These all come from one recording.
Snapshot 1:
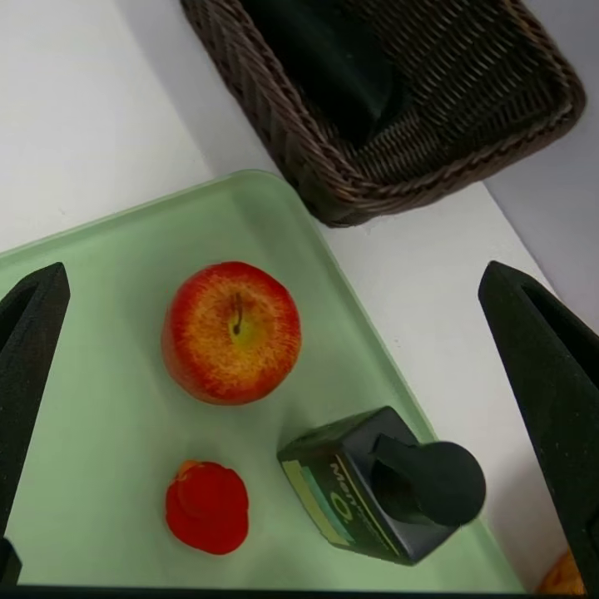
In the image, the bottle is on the right.
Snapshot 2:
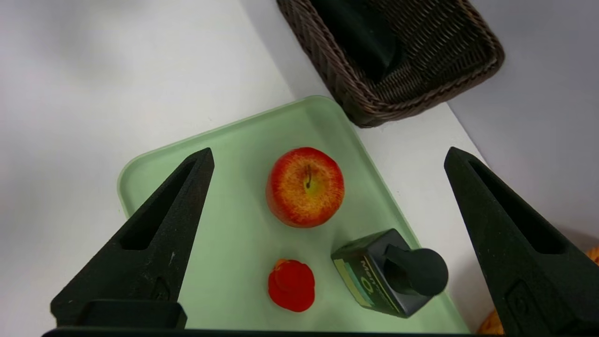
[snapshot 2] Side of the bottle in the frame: right.
